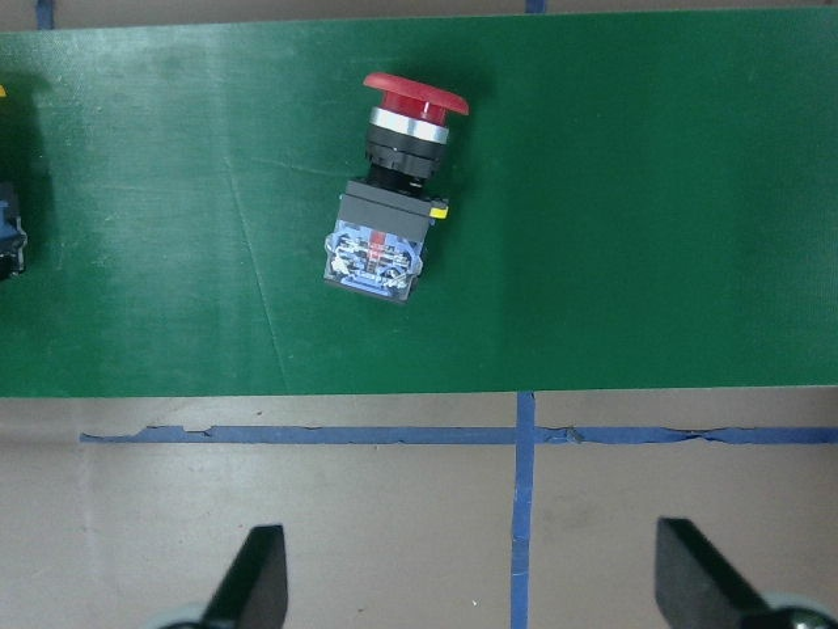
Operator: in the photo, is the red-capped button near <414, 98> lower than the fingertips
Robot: no
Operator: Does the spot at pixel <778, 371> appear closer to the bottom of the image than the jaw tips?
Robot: no
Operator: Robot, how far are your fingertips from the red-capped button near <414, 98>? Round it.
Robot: 15 cm
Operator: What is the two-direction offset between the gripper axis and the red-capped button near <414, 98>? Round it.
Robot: left: 1 cm and up: 13 cm
